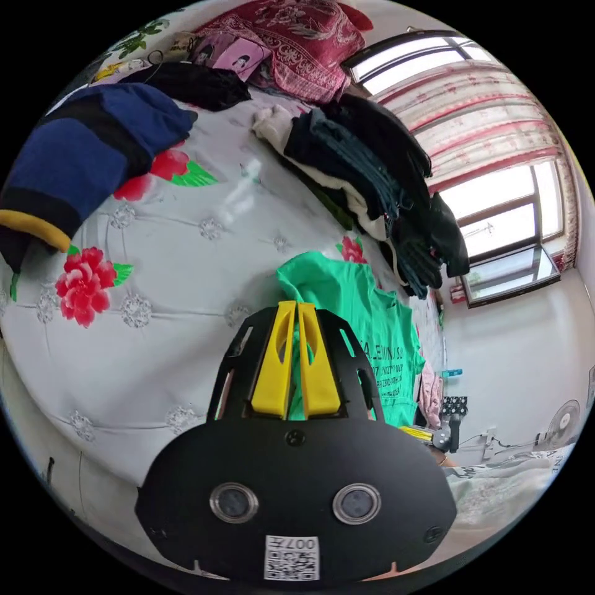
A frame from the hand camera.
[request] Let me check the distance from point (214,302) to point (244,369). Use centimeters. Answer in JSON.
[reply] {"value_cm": 15.3}
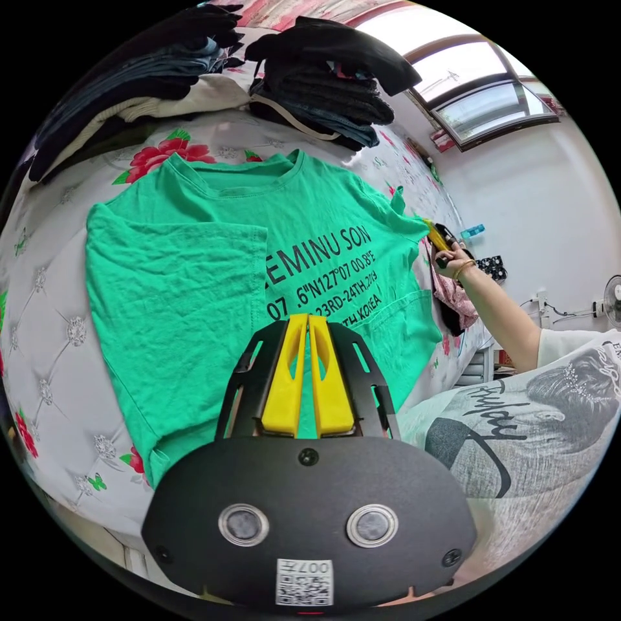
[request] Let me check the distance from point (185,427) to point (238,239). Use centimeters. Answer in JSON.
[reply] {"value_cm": 22.0}
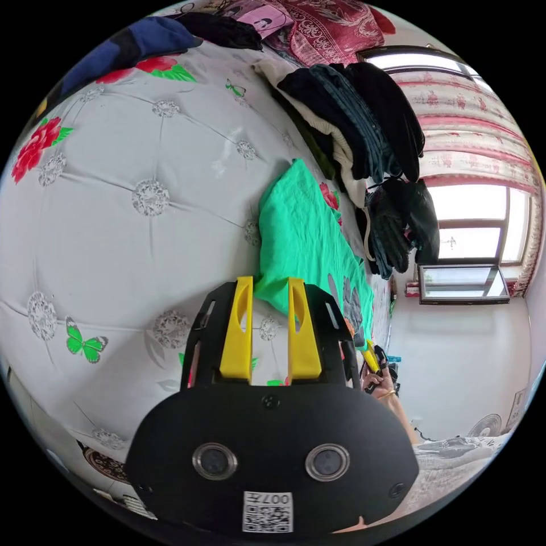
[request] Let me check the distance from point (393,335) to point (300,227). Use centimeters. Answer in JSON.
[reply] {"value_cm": 240.6}
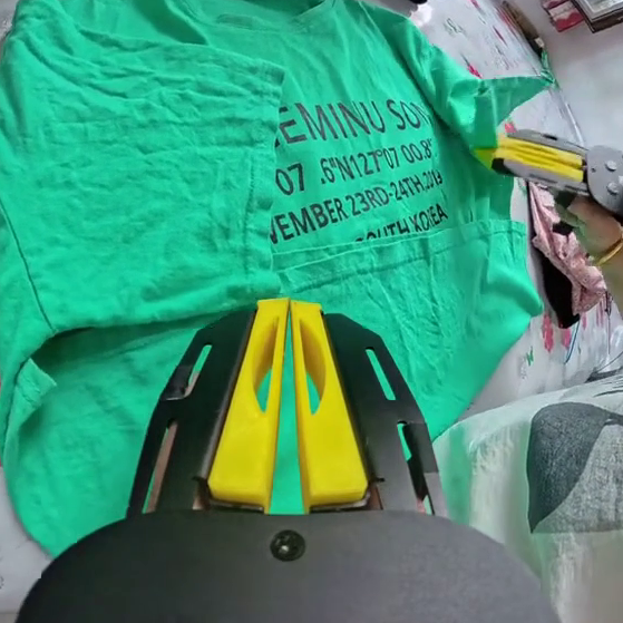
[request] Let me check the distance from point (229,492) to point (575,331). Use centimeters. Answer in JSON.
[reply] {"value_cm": 98.3}
